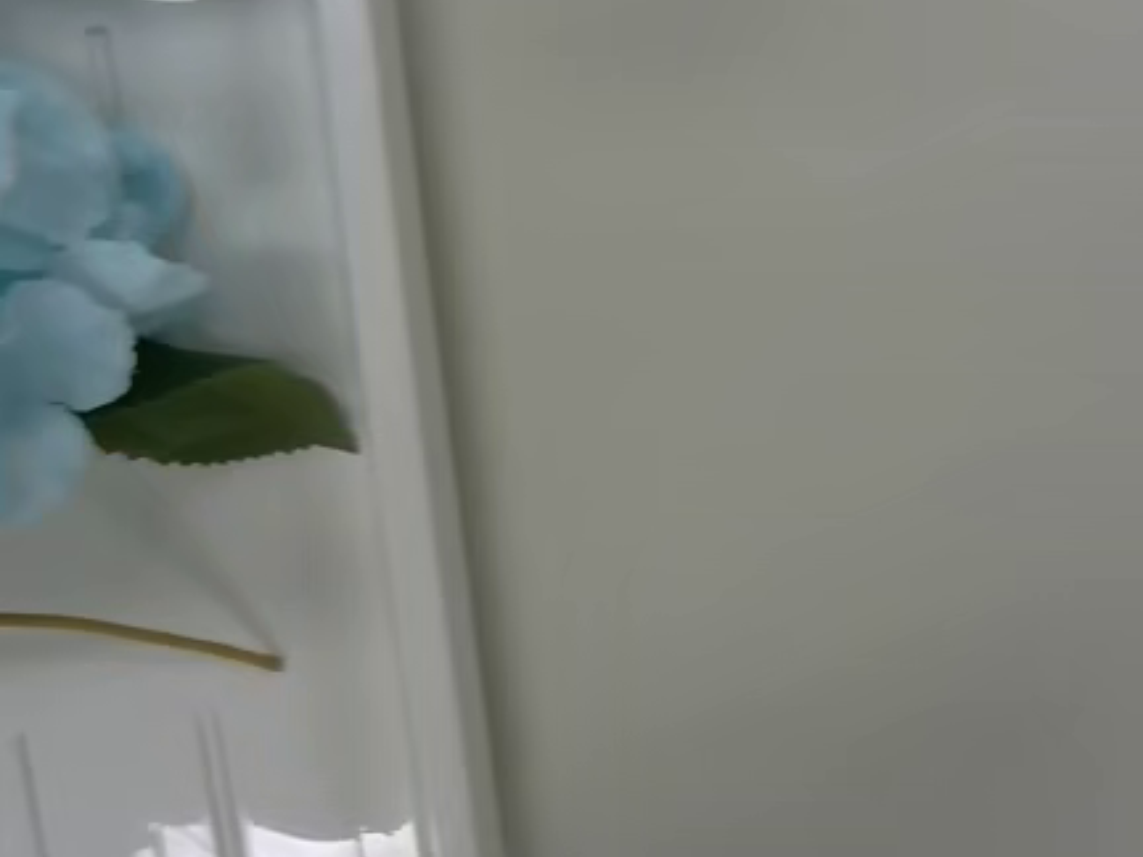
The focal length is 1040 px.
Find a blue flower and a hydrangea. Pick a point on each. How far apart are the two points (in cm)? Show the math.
Blue flower: pixel (54, 355), depth ≈ 20.5 cm
Hydrangea: pixel (80, 220), depth ≈ 22.2 cm
Offset across the image ≈ 3.1 cm
Depth offset = 22.2 - 20.5 = 1.7 cm
Straight-line distance = √(offset across the image² + depth offset²) = √(3.1² + 1.7²) = 3.5 cm
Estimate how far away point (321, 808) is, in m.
0.286
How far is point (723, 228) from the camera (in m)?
0.290
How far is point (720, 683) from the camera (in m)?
0.305
